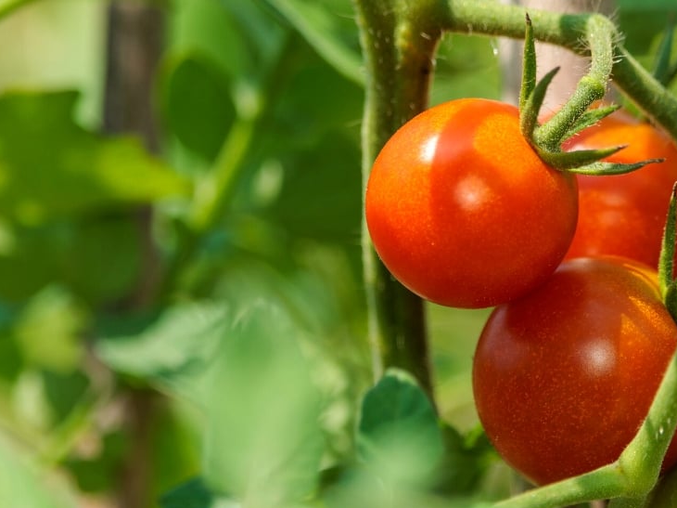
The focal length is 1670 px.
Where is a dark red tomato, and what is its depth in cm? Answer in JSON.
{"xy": [579, 369], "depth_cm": 23.0}
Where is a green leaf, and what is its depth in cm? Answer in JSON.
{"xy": [261, 418], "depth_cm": 19.3}
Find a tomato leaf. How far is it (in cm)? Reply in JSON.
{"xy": [62, 162], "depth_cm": 32.9}
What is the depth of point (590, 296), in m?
0.232
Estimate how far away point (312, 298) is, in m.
0.401
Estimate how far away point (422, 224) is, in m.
0.221
